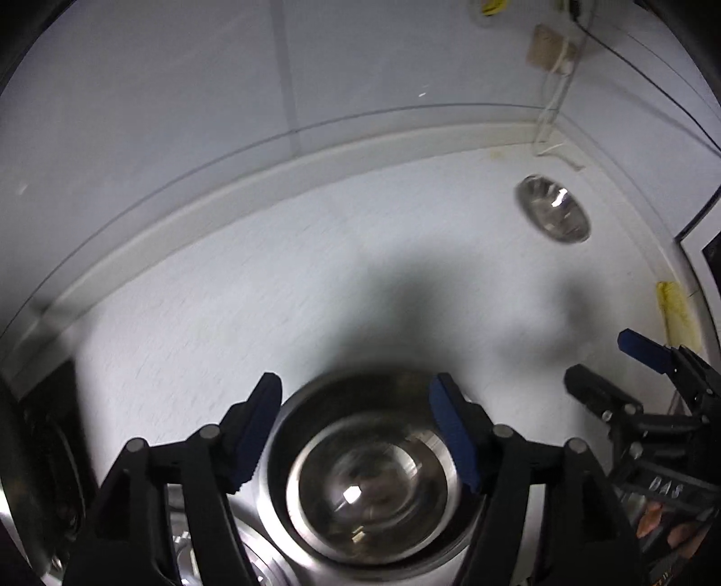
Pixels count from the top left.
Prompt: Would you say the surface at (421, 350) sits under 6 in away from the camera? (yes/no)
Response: no

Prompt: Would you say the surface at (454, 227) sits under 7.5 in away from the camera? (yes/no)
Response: no

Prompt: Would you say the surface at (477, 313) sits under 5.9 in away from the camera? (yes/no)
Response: no

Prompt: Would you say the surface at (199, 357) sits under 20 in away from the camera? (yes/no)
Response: yes

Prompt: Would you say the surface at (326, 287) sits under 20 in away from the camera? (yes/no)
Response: yes

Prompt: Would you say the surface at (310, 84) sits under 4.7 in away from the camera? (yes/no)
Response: no

